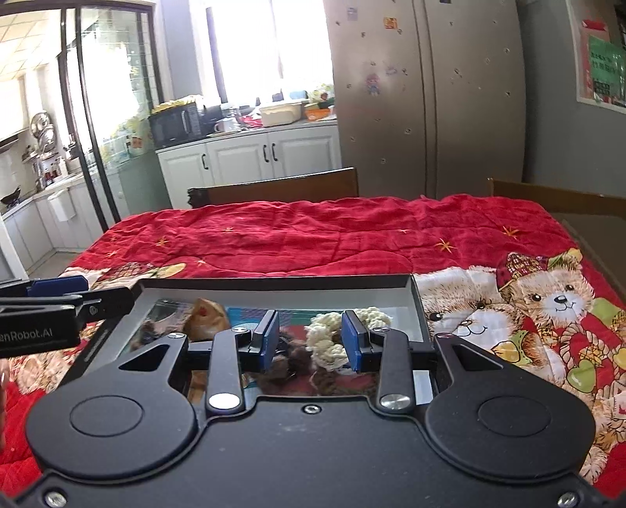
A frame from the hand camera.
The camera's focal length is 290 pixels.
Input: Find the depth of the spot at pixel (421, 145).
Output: 1.180 m
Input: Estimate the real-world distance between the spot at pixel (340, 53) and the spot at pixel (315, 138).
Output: 0.616 m
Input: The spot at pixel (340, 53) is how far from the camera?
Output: 1.046 m
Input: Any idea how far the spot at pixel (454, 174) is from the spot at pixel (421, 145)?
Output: 0.207 m
